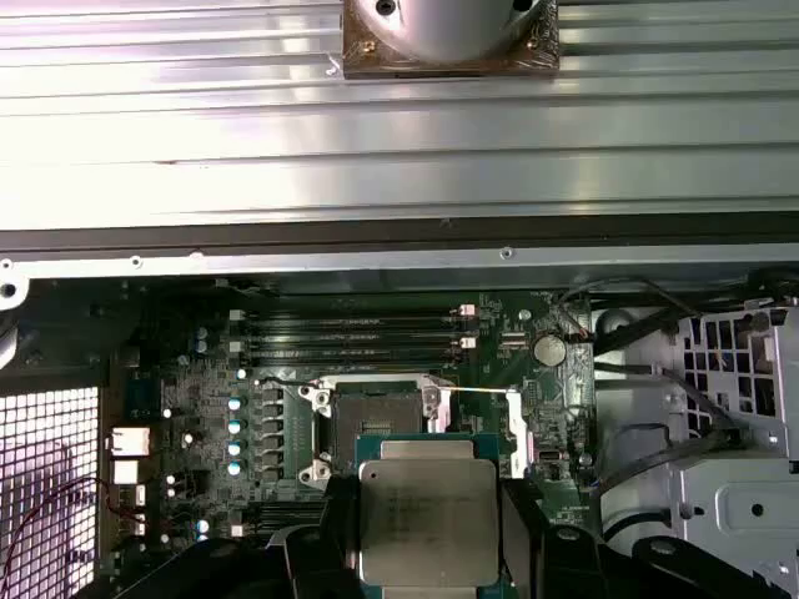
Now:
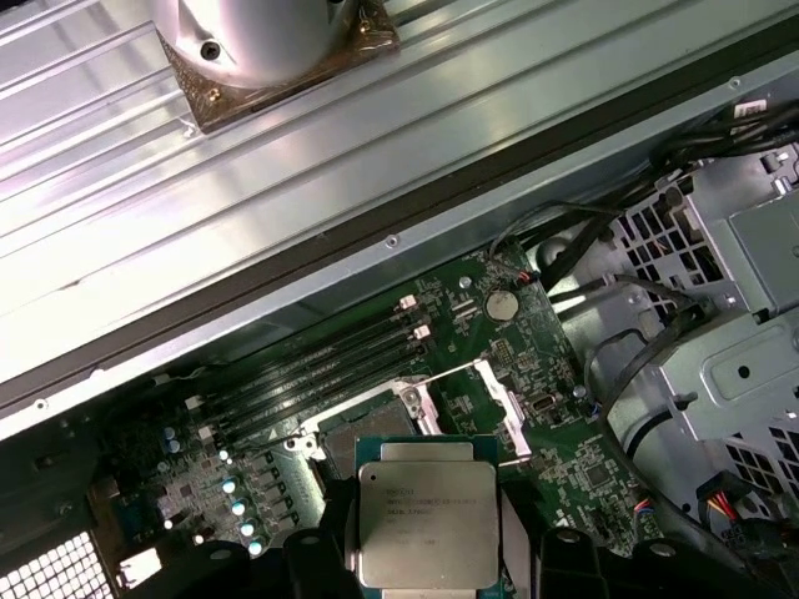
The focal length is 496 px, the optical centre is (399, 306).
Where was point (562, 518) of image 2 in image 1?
hidden
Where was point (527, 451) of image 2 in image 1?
hidden
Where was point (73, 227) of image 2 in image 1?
[191, 112]
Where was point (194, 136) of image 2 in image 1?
[334, 76]
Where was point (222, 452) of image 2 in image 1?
[241, 371]
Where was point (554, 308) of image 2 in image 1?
[595, 374]
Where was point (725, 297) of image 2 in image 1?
[768, 435]
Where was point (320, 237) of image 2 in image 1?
[445, 222]
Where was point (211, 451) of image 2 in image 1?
[232, 365]
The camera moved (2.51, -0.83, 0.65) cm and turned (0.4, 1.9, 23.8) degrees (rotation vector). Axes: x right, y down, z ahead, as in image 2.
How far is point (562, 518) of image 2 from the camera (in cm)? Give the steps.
In image 1: hidden, so can't triangulate
Depth ≈ 30.9 cm
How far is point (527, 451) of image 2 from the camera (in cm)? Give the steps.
In image 1: hidden, so can't triangulate
Depth ≈ 31.1 cm
